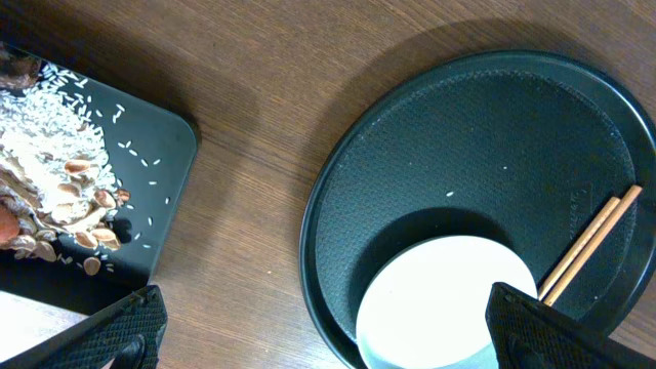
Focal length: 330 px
How far ahead along the tool axis is the black tray at 510,129 from the TCP? (in cm) 23.0 cm ahead.
Identify whether the wooden chopstick at 633,191 is left or right of the gripper in the image. Right, I think.
What's the range from the camera to the wooden chopstick at 633,191? (in cm) About 33.1 cm from the camera.
Exercise: find the lateral displacement from the fingertips to the black tray at 510,129. (in cm) About 17.0 cm right.
